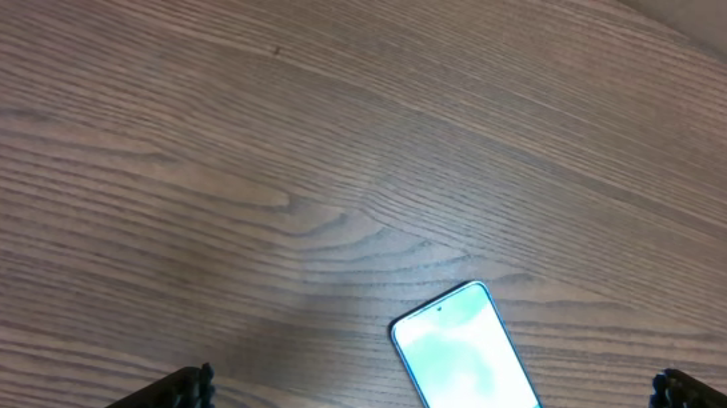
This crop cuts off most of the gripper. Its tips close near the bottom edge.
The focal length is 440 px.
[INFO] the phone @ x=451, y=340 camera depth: 297 mm
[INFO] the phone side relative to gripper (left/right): Right
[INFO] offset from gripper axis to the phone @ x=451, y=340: Right: 23 mm and down: 120 mm
